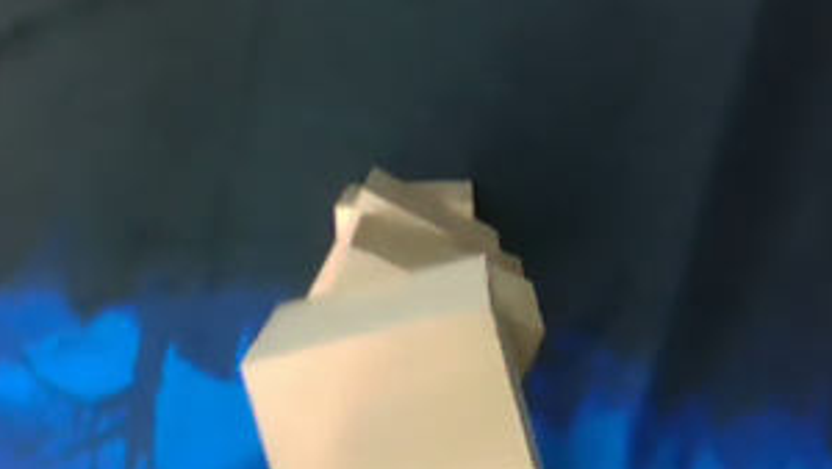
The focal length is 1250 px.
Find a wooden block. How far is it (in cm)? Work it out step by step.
Location: (381, 378)
Opposite edges: (263, 444), (513, 380)
Apparent span = √((513 - 263)² + (444 - 380)²) = 258 px
Actual span ≈ 6.0 cm
Distance = focal length × actual span / apparent span = 1250 × 6.0 / 258 = 29.1 cm
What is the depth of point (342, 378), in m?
0.292
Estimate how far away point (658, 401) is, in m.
0.588
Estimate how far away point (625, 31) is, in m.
0.568
